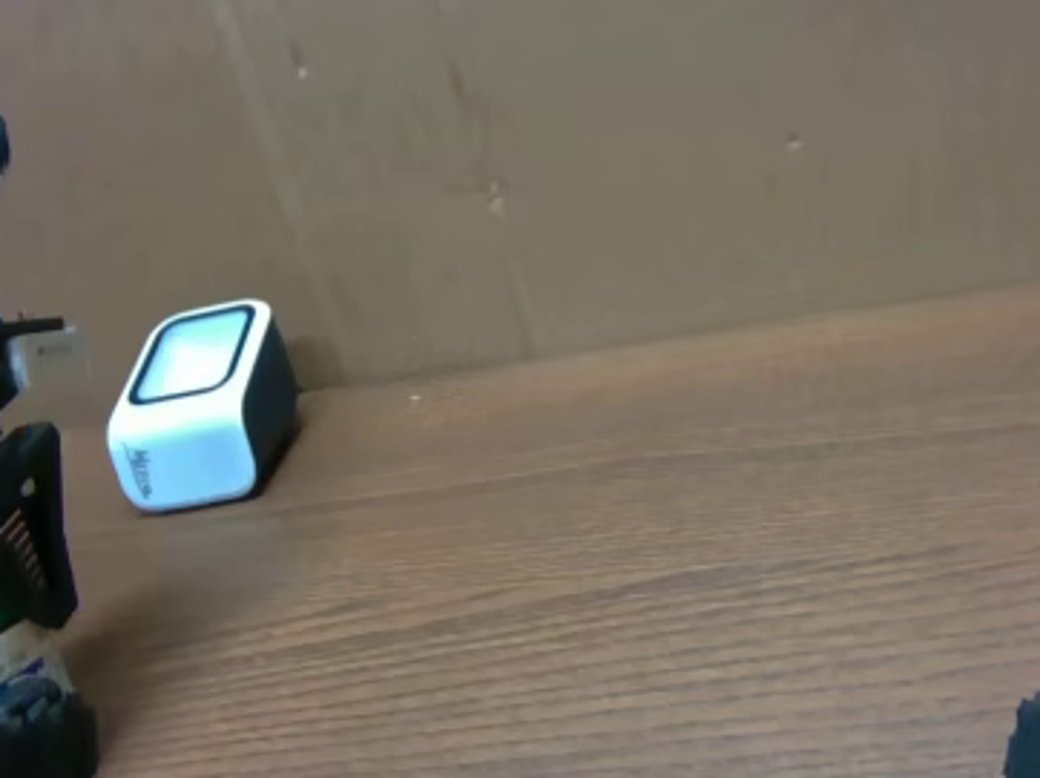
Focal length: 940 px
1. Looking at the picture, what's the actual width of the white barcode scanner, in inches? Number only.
4.6
